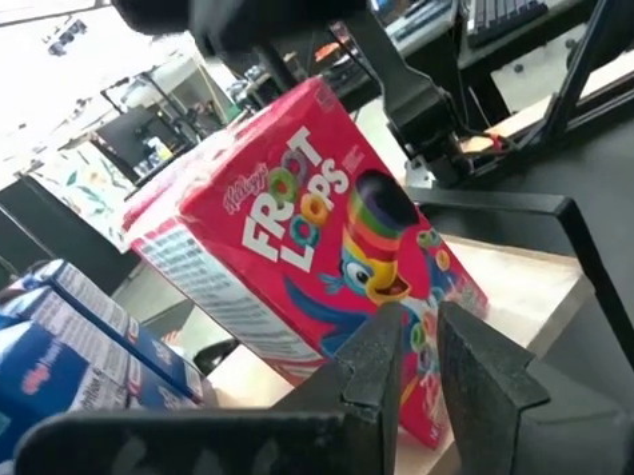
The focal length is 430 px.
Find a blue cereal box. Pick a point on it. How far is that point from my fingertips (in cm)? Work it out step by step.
Where the fingertips would meet: at (420, 319), depth: about 11.0 cm
Blue cereal box: at (60, 275), depth: about 20.4 cm
Forward = object depth - fingertip depth = 20.4 - 11.0 = 9.4 cm
Right of the fingertips: about -16.3 cm
Down from the fingertips: about -0.4 cm
Straight-line distance = sqrt(forward^2 + right^2 + down^2) = sqrt(9.4^2 + (-16.3)^2 + (-0.4)^2) = 18.8 cm
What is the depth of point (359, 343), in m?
0.08
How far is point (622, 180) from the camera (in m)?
0.43
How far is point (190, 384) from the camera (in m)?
0.24
